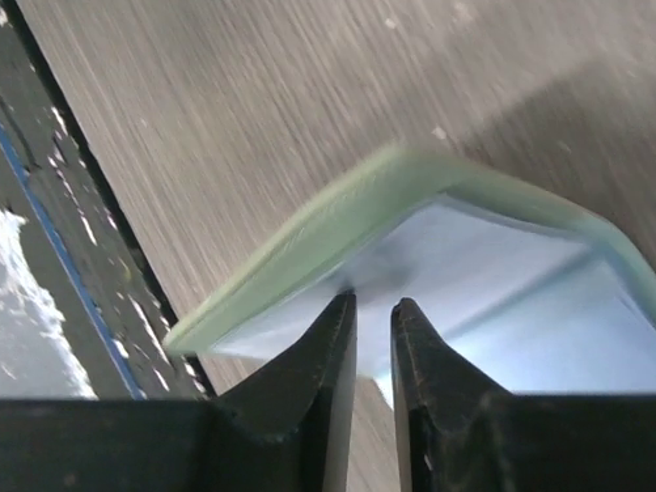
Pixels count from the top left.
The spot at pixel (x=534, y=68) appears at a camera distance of 14 cm.
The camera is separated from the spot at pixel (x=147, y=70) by 24 cm.
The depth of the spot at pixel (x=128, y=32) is 23 cm.
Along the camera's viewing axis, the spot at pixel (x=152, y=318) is 30 cm out.
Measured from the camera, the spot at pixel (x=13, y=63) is 30 cm away.
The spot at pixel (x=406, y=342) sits 11 cm from the camera.
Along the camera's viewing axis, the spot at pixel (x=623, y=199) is 14 cm out.
